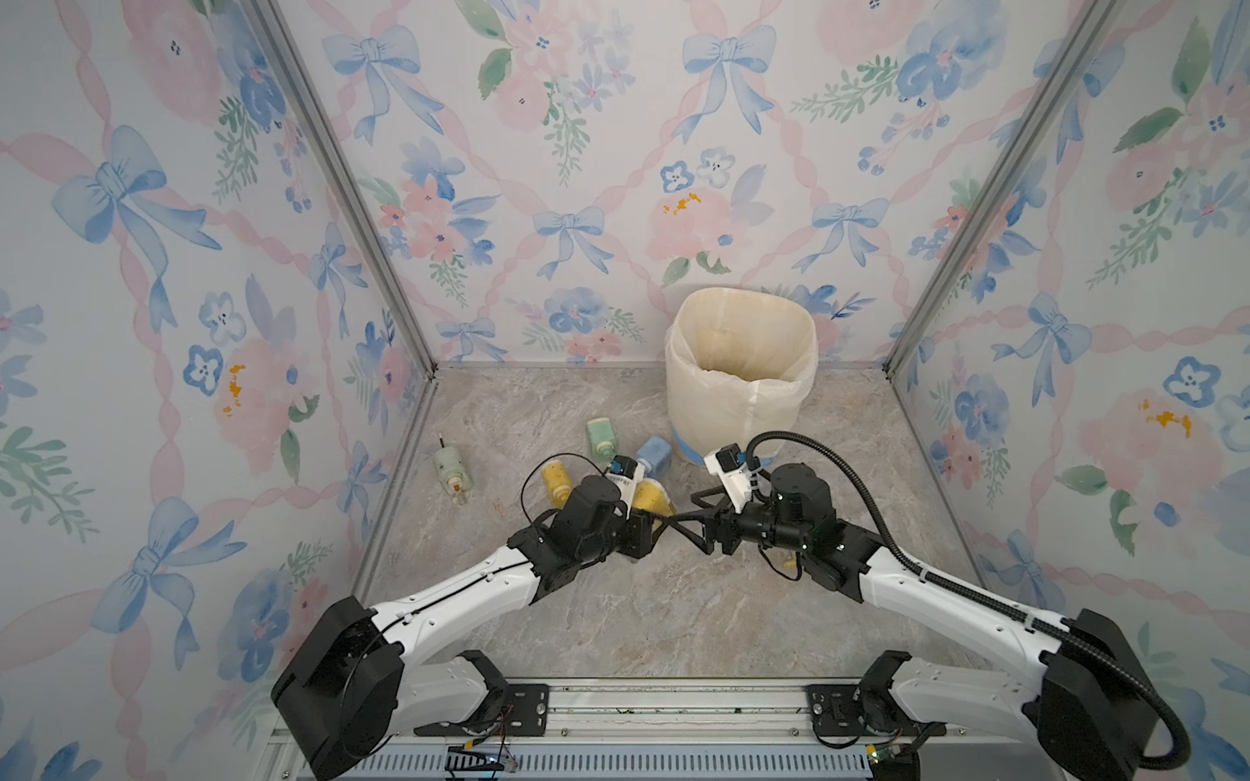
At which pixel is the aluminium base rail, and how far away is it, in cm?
(597, 729), 74.9 cm
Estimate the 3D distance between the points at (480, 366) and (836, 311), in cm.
88.4
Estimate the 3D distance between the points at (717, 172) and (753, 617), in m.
0.811
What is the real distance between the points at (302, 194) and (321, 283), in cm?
14.3
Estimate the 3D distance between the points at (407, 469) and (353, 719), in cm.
72.2
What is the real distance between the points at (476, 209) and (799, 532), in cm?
82.9
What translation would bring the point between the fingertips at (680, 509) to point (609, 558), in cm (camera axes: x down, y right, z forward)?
6.1, -11.0, -5.6
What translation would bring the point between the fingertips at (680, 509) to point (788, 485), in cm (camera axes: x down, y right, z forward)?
-6.0, 12.1, -15.1
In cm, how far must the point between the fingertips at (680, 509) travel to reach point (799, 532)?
20.2
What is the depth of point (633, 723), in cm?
75.2
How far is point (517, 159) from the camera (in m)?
0.886
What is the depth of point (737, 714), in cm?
76.4
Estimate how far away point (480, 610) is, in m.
0.511
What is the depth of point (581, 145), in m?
0.870
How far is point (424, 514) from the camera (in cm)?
97.2
